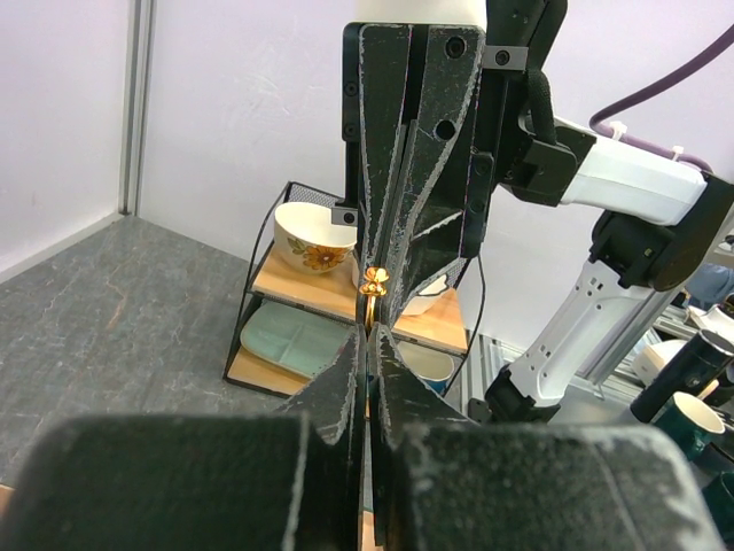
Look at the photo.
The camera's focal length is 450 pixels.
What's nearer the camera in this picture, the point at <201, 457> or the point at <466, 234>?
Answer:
The point at <201, 457>
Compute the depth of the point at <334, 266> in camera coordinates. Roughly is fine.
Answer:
590 mm
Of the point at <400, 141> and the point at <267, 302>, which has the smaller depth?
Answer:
The point at <400, 141>
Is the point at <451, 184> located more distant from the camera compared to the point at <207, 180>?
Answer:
No
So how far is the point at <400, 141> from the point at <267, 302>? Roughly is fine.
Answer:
586 mm
